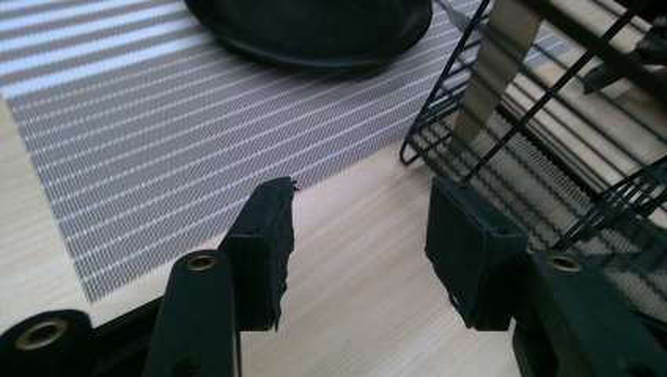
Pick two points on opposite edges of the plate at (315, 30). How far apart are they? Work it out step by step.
Actual size ≈ 15.7 cm
Opposite edges: (214, 34), (422, 34)
Size in pixels = 422 − 214 = 208 px
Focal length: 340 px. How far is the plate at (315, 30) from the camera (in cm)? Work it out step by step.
Depth = focal length × actual size / size in pixels = 340 × 15.7 / 208 = 25.7 cm
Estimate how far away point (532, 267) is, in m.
0.069
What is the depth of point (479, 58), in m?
0.160
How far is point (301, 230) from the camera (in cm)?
20.0
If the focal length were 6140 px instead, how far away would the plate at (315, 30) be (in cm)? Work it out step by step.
Depth = focal length × actual size / size in pixels = 6140 × 15.7 / 208 = 463.5 cm
